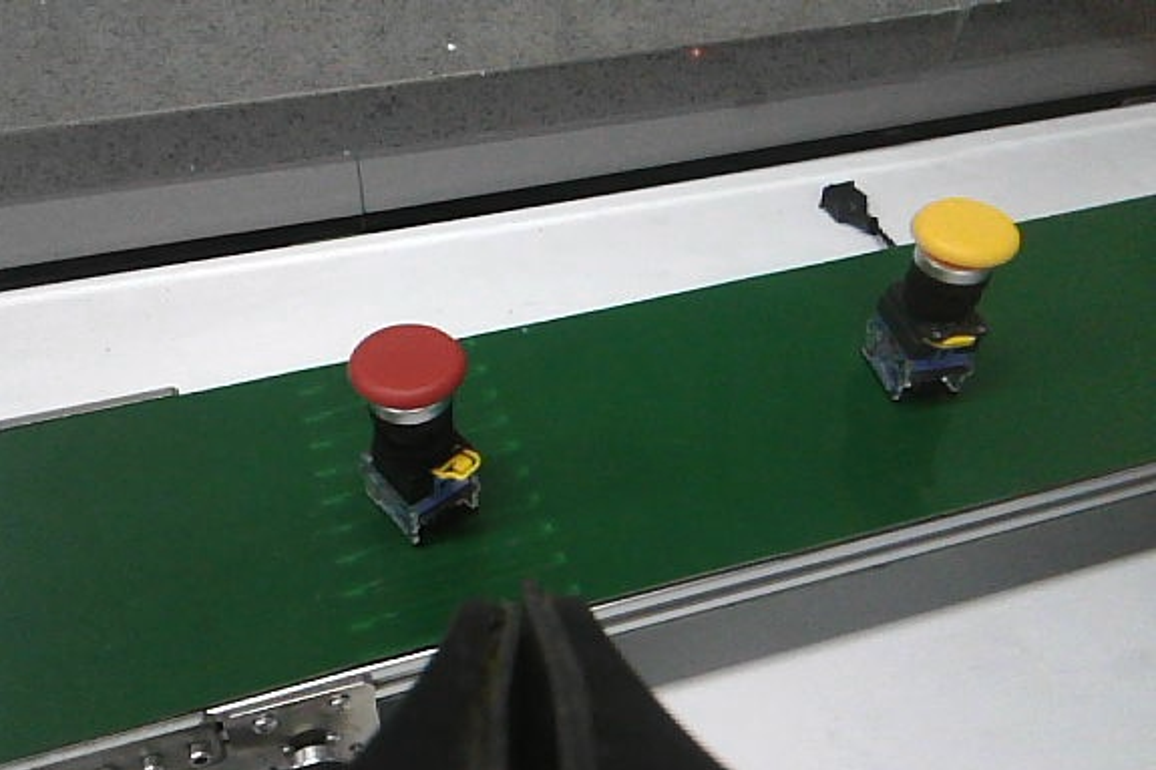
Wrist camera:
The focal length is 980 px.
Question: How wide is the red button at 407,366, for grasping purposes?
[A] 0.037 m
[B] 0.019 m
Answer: [A] 0.037 m

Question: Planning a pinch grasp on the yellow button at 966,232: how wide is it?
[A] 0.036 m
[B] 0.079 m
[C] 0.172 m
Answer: [A] 0.036 m

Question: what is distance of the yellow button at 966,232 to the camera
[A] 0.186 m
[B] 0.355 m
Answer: [B] 0.355 m

